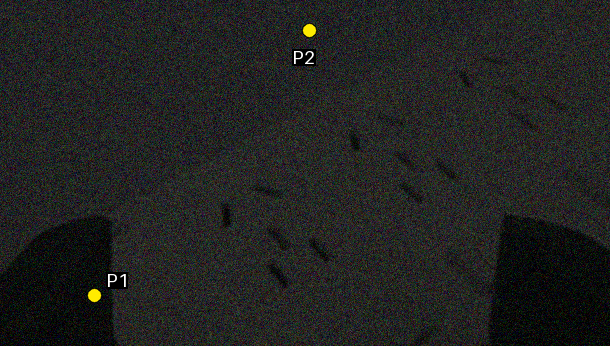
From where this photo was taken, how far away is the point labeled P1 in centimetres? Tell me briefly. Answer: Estimated at 8.7 centimeters.
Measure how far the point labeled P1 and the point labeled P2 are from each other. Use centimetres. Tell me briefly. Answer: Straight line: 19.0 centimeters.
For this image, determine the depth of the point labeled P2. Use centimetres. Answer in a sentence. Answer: I'd estimate 25.9 centimeters.
